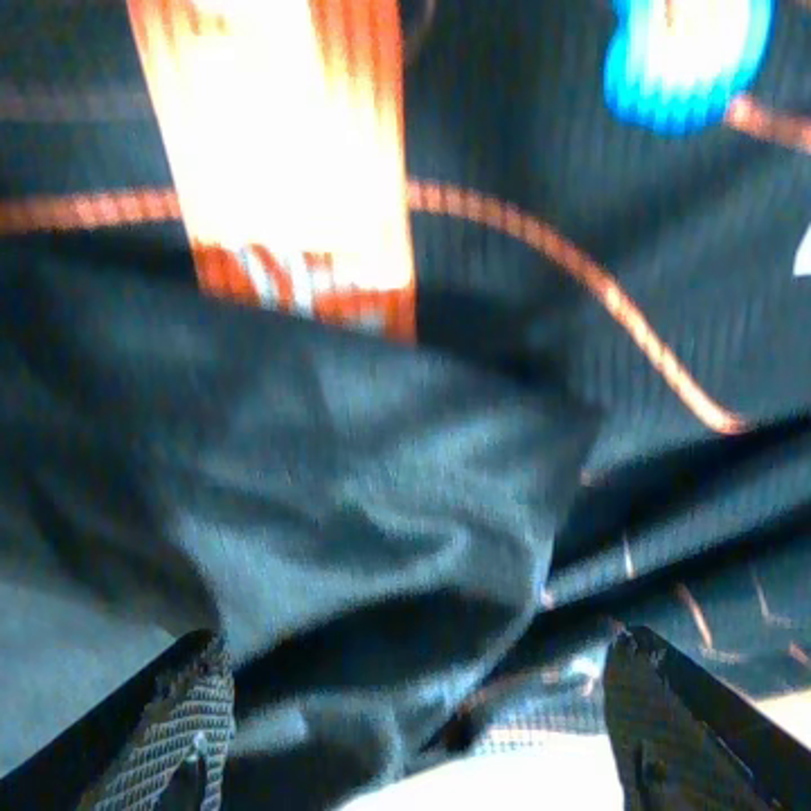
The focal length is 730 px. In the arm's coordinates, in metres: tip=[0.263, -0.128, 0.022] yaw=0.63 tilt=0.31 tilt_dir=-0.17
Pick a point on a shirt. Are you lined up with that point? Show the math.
Shirt: pixel (368, 487)
Going straight down, the gripper lands at: (391, 574)
Error right in the image ≈ -0.003 m
Error up in the image ≈ 0.018 m
Image right, in the arm's axes = (cos(yaw), sin(yaw)) = (cos(0.63), sin(0.63)) = (0.808, 0.589)
Image up, in the arm's axes = (-sin(yaw), cos(yaw)) = (-0.589, 0.808)
Move = error right · image right + error up · image up = -0.003 · (0.808, 0.589) + 0.018 · (-0.589, 0.808) = (-0.013, 0.013) m
New position = tip + move = (0.263, -0.128) + (-0.013, 0.013) = (0.250, -0.115) m
Length of the move = √((-0.013)² + 0.013²) = 0.018 m
Lined up (within 0.02 m)? 0.018 < 0.02, so yes
